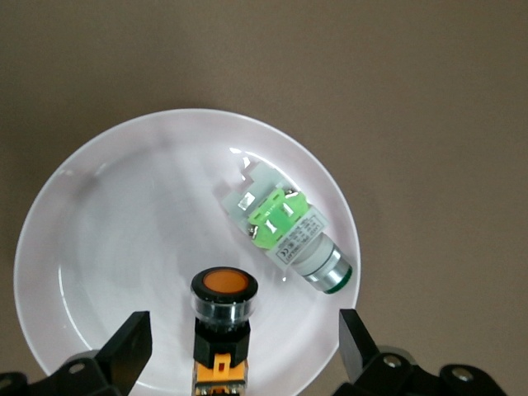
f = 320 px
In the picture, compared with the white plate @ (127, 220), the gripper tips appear lower.
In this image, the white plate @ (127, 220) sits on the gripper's left.
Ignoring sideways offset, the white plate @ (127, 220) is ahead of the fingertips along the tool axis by 20 millimetres.
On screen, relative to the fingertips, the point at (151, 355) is lower.
